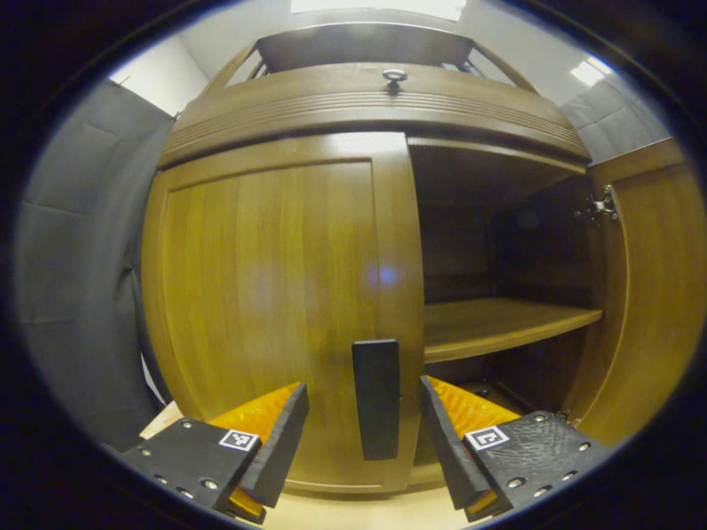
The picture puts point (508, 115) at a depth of 58 millimeters.
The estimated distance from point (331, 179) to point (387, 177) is 15 millimeters.
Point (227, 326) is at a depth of 61 millimeters.
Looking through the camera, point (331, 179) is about 61 millimeters away.
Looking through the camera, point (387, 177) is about 60 millimeters away.
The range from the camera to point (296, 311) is 61 millimeters.
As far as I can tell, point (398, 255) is 60 millimeters from the camera.
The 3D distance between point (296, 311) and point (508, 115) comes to 109 millimeters.
